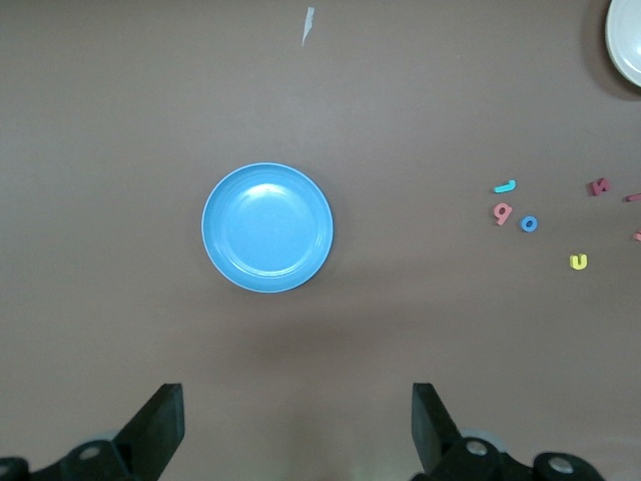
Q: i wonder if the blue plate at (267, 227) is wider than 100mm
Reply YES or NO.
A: YES
